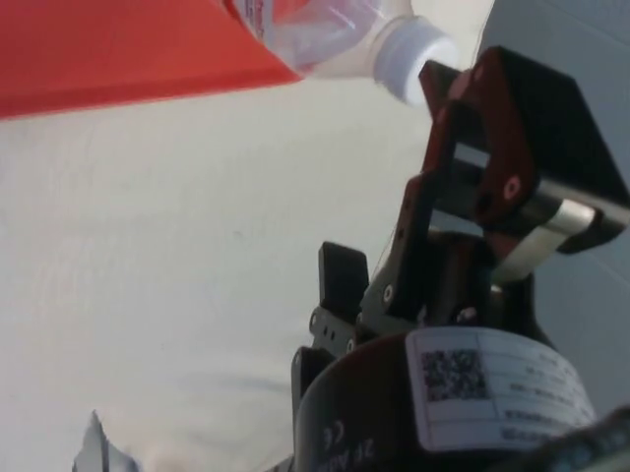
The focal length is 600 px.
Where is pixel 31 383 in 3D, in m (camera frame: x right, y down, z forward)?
(-0.269, 0.128, 0.568)

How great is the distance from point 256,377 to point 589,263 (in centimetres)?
80.3

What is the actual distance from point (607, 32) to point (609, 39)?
0.013 meters

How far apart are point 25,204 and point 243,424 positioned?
1.839ft

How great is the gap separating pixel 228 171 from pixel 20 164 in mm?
179

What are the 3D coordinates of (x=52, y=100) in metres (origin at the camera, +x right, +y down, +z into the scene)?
(-0.172, -0.095, 0.393)

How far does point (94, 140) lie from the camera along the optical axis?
0.442 m

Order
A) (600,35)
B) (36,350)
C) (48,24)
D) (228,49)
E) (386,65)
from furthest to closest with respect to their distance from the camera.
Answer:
1. (600,35)
2. (36,350)
3. (228,49)
4. (48,24)
5. (386,65)

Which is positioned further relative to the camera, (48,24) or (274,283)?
(274,283)

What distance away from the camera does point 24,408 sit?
0.586 meters

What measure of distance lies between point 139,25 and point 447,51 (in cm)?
24.7

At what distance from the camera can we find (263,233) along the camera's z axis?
637 millimetres

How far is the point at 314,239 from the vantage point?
2.309 ft

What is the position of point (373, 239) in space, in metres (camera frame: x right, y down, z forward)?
(0.075, -0.010, 0.789)

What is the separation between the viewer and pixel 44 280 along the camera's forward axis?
1.634 feet

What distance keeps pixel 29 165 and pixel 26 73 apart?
0.071m

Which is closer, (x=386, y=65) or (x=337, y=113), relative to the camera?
(x=386, y=65)

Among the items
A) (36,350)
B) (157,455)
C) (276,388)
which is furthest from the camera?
(276,388)

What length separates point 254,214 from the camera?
0.609 metres

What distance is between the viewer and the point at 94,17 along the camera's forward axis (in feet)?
1.256

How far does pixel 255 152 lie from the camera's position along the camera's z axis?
0.553m

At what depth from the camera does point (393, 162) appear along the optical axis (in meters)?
0.701
